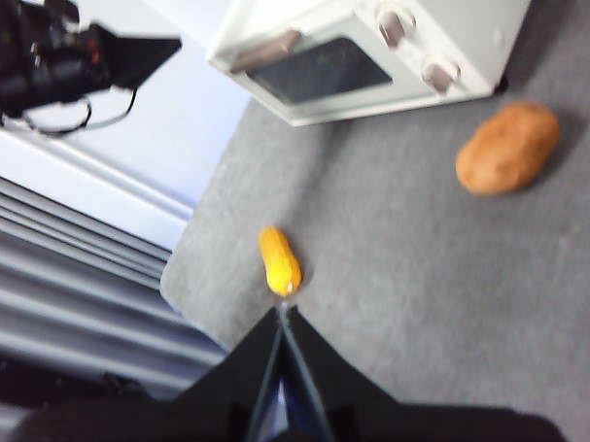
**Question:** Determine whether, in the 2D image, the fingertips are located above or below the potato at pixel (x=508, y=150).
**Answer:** below

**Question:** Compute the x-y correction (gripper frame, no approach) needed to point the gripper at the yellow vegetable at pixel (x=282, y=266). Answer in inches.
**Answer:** left by 0.2, down by 6.9

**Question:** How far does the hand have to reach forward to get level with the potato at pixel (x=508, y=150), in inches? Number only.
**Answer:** 10.0

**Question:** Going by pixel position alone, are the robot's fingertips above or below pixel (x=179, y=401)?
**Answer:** above

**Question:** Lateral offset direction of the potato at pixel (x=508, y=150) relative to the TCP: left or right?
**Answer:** right

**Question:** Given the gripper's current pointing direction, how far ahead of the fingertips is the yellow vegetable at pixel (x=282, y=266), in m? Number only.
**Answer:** 0.396

